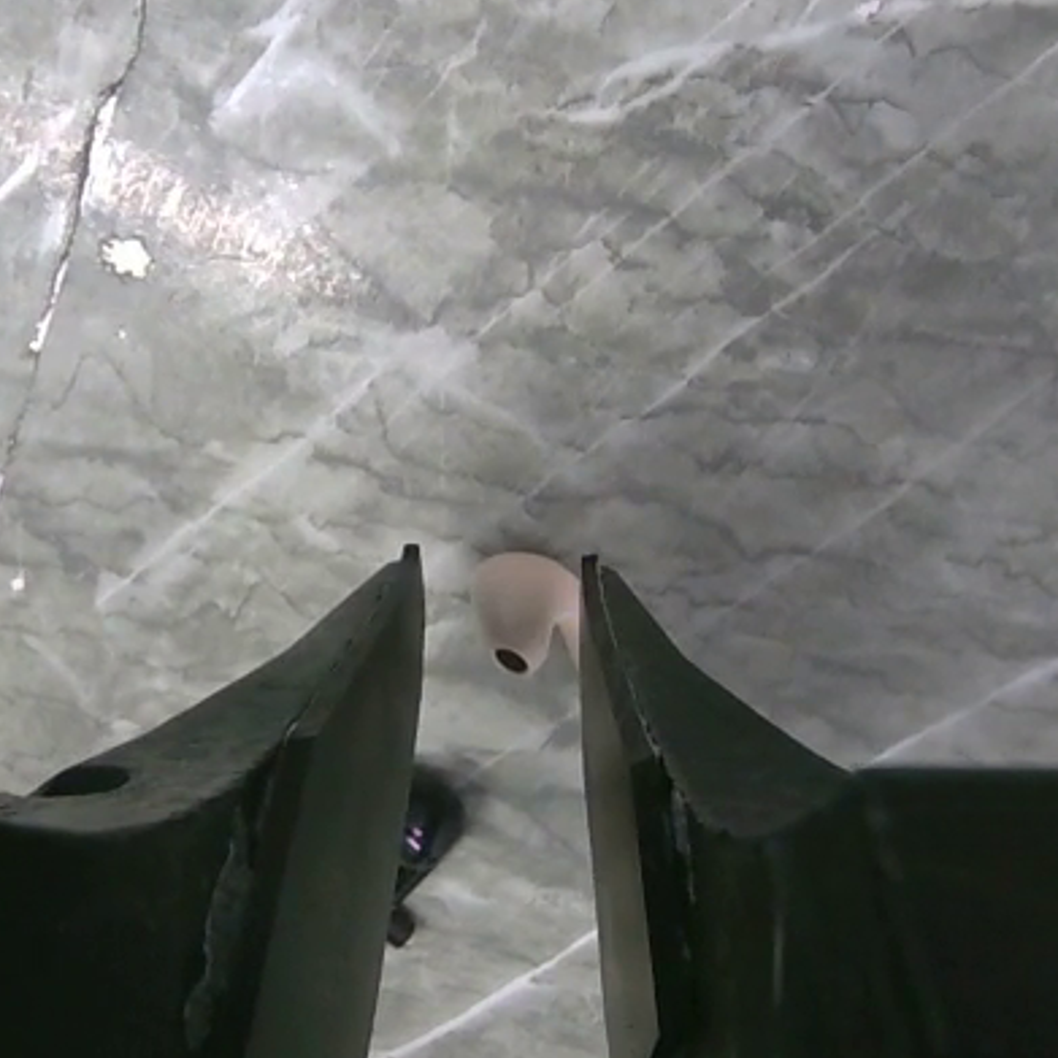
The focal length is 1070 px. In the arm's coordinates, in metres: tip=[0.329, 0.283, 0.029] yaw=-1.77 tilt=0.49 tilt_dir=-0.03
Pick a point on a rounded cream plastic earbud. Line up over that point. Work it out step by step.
Rounded cream plastic earbud: pixel (523, 593)
Spot straight below the gripper: (510, 538)
Error right in the image ≈ 0.003 m
Error up in the image ≈ -0.008 m
Image right, in the arm's axes = (cos(yaw), sin(yaw)) = (cos(-1.77), sin(-1.77)) = (-0.198, -0.980)
Image up, in the arm's axes = (-sin(yaw), cos(yaw)) = (0.980, -0.198)
Move = error right · image right + error up · image up = 0.003 · (-0.198, -0.980) + (-0.008) · (0.980, -0.198) = (-0.008, -0.001) m
Goal = tip + move = (0.329, 0.283) + (-0.008, -0.001) = (0.321, 0.282) m
Length of the move = √((-0.008)² + (-0.001)²) = 0.008 m
Lined up before the move (within 0.02 m)? 0.008 < 0.02, so yes
